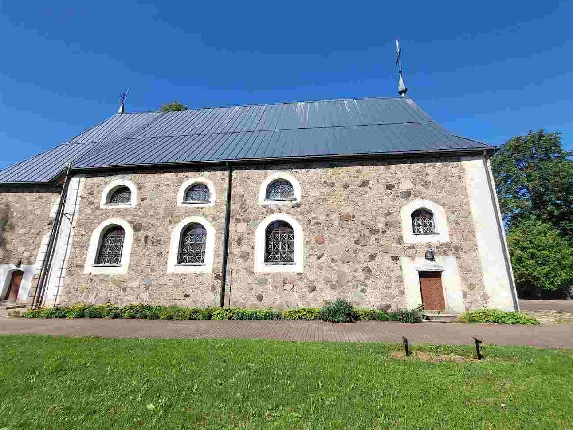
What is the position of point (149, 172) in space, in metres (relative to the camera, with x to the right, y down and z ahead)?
(-6.74, -2.17, 14.17)

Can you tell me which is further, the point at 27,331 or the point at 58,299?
the point at 58,299

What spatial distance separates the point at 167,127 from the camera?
18.5m

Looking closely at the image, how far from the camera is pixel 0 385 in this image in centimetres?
475

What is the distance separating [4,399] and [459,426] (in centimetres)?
608

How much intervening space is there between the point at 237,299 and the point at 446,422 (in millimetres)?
9718

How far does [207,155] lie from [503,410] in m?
13.5

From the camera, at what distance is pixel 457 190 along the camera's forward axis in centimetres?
1216

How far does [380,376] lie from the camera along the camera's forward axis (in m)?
5.02

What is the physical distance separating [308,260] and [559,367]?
8.14 meters

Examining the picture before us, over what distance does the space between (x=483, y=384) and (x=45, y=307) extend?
16020 millimetres

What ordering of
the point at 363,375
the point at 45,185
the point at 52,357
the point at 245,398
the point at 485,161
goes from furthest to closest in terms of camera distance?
the point at 45,185 → the point at 485,161 → the point at 52,357 → the point at 363,375 → the point at 245,398

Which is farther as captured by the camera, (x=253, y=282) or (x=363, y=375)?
(x=253, y=282)

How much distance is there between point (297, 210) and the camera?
12.9 m

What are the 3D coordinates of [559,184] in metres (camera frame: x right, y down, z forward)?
(23.59, -2.69, 23.90)

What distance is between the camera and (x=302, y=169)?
43.6 feet

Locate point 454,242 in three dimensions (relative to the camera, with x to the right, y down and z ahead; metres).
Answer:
(7.01, 1.11, 11.76)

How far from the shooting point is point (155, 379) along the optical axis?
16.1 ft

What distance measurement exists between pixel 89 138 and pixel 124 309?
42.2ft

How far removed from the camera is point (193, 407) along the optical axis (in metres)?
4.01

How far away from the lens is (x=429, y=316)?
11025 millimetres

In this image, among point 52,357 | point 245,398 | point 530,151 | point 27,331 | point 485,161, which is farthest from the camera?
point 530,151

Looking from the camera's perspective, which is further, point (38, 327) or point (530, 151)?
point (530, 151)
